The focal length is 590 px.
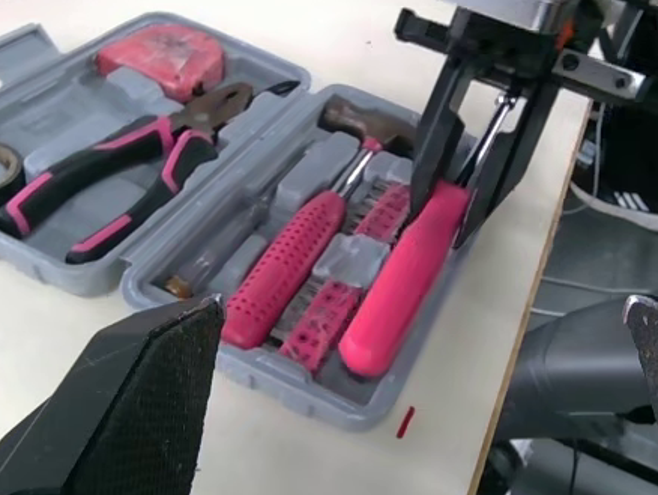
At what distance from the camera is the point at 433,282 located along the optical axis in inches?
9.56

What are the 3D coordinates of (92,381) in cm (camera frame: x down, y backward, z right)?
(1.5, -6.8, -2.7)

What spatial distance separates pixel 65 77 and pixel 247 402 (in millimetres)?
216

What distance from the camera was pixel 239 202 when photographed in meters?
0.289

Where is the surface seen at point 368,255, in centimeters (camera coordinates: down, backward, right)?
(0.3, -27.0, 1.8)

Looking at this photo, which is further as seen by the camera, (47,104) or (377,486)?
(47,104)

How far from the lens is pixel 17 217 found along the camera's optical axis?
10.26 inches

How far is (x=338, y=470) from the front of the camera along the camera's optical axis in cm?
21.5

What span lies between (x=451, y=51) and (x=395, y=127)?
0.365 feet

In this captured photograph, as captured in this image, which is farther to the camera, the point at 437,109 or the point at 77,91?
the point at 77,91

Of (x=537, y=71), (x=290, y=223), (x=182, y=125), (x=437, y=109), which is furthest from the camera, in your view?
(x=182, y=125)

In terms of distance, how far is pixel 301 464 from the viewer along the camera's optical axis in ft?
0.704

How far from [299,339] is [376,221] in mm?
79

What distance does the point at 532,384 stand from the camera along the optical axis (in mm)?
452

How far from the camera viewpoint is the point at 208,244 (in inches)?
10.59

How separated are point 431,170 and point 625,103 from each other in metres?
0.077

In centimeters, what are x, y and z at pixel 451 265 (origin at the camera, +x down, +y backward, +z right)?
(0.8, -27.2, 5.7)

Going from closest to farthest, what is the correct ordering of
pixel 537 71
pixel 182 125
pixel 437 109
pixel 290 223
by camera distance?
1. pixel 537 71
2. pixel 437 109
3. pixel 290 223
4. pixel 182 125

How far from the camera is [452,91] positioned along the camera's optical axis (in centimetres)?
23.6

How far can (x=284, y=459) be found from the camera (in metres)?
0.215

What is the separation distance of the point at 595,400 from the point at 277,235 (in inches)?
11.22

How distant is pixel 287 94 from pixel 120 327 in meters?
0.296

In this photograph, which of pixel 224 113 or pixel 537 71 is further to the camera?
pixel 224 113
